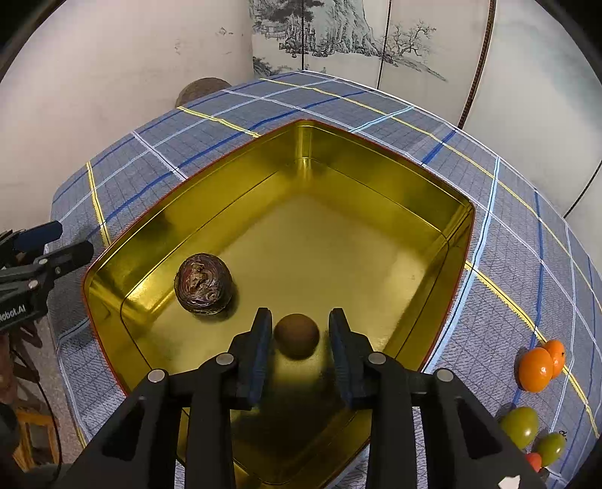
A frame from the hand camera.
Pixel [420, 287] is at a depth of 6.0 in.
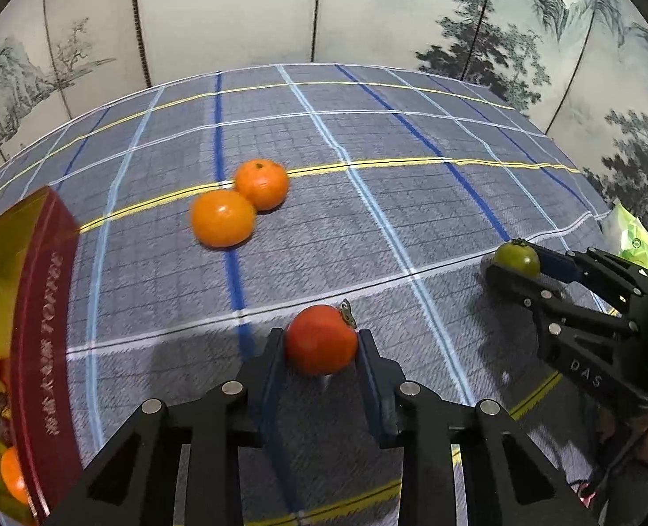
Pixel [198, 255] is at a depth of 6.1 in.
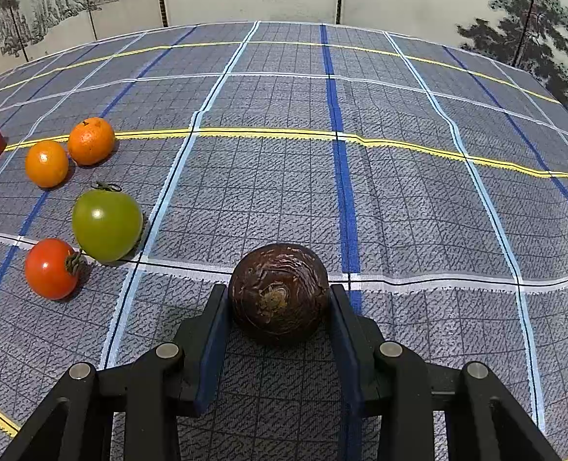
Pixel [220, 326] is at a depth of 3.7 in.
